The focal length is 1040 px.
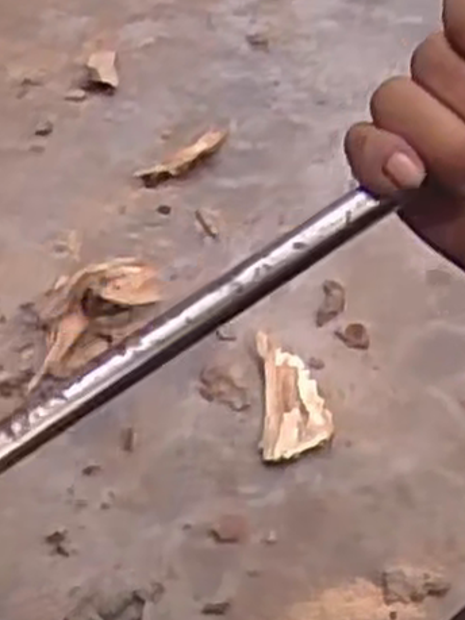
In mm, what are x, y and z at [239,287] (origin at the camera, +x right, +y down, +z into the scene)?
(3, -8, 355)

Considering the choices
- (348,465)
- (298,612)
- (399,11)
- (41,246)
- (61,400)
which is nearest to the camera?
(61,400)

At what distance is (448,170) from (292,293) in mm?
718

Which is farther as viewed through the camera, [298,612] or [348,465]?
[348,465]

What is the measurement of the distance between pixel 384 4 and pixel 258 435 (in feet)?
2.504

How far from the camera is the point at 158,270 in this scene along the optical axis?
109.1 cm

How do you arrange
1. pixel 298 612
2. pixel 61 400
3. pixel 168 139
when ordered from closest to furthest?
1. pixel 61 400
2. pixel 298 612
3. pixel 168 139

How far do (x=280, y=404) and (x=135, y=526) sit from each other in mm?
172

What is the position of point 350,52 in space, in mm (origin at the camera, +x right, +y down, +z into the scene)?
(158, -341, 1409)

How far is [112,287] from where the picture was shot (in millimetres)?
1062

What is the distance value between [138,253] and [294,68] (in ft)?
1.268

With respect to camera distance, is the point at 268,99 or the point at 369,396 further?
the point at 268,99

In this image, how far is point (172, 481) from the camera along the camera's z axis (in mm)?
944

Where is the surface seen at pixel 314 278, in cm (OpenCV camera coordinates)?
(8.6, -3.2, 108.4)

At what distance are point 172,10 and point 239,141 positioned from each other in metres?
0.328

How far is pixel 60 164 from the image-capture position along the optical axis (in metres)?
1.256

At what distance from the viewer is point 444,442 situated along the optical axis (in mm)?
935

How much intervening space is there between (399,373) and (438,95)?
65.2 cm

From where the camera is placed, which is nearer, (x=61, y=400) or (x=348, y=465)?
(x=61, y=400)

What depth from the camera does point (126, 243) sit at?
1155 mm

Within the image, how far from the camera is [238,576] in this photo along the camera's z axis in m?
0.845

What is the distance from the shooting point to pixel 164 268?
3.586ft

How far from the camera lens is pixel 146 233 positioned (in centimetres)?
116.1
